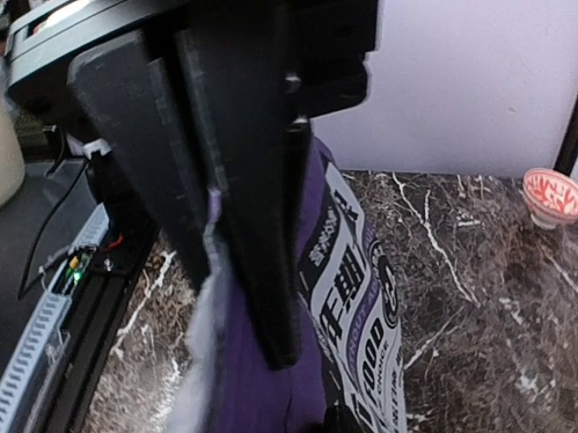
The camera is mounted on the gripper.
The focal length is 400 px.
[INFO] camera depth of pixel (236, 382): 6.7cm
